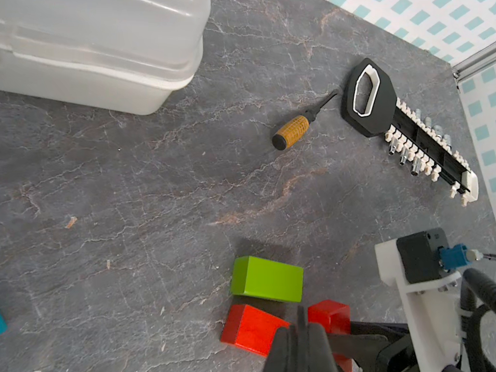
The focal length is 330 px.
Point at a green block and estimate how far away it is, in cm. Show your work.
Location: (265, 279)
Endpoints: (233, 273), (302, 283)
Apparent span = sqrt((302 - 233)**2 + (283 - 273)**2) = 70 px
True span ~ 6.5 cm
Distance from the camera = focal length * true span / apparent span = 330 * 6.5 / 70 = 30.6 cm
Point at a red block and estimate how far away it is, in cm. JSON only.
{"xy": [251, 326], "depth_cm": 26.9}
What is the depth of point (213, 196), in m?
0.31
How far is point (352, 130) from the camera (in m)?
0.47
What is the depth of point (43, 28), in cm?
18.8
